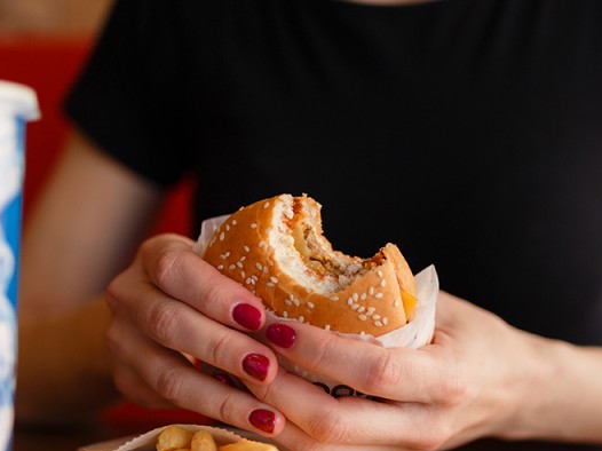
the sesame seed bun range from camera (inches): 28.0
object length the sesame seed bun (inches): 3.8
